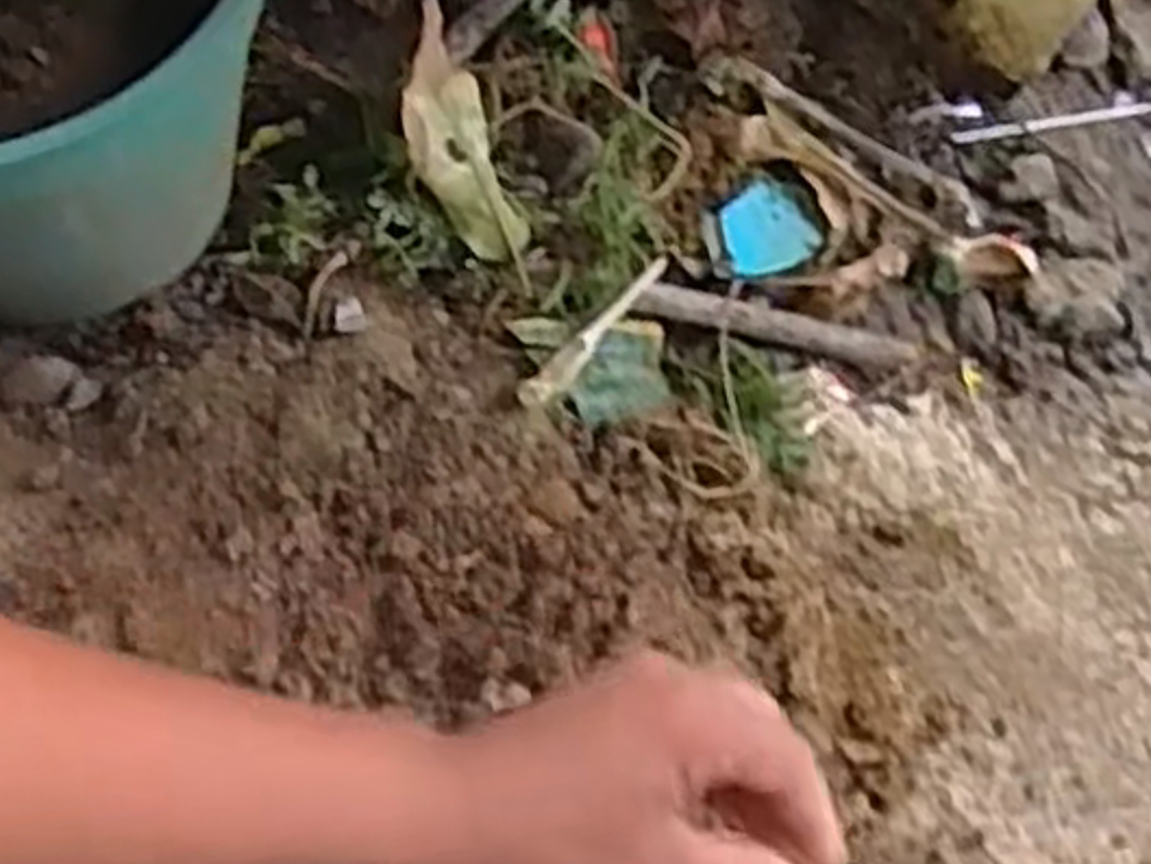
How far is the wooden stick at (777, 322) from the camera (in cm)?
70.2
